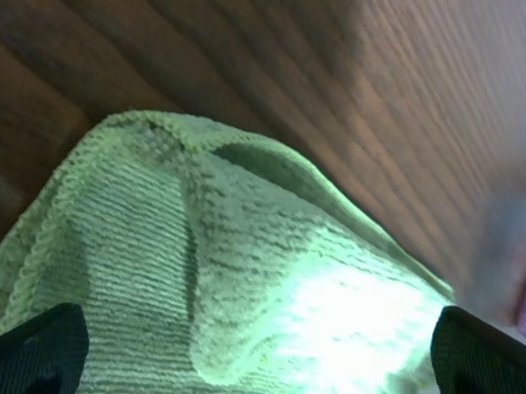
fingertips → the lime-green cloth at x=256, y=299	1.7 cm
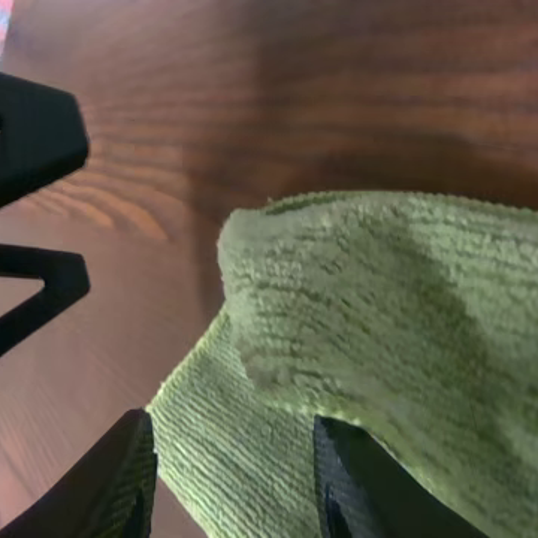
fingertips → the lime-green cloth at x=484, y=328	5.7 cm
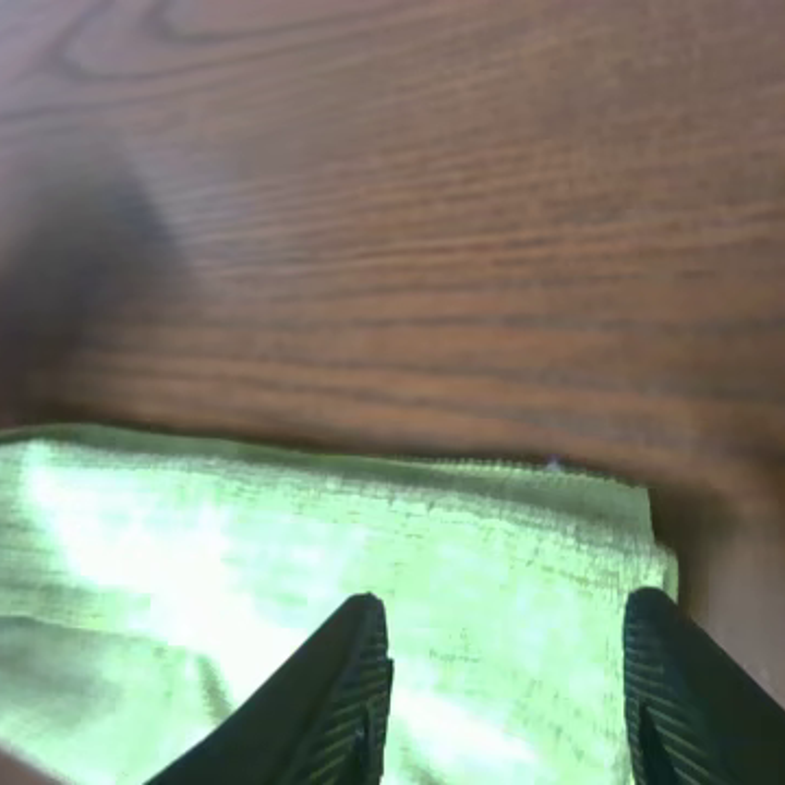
fingertips → the lime-green cloth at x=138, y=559	17.9 cm
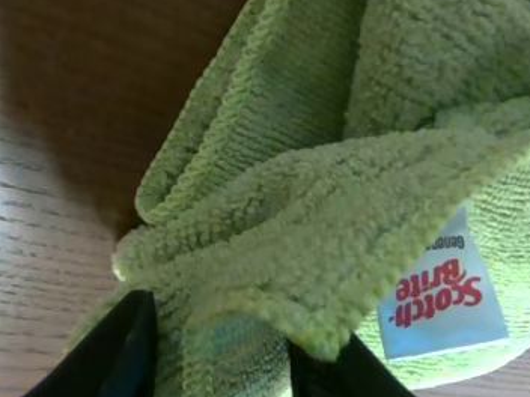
fingertips → the lime-green cloth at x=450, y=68	7.4 cm
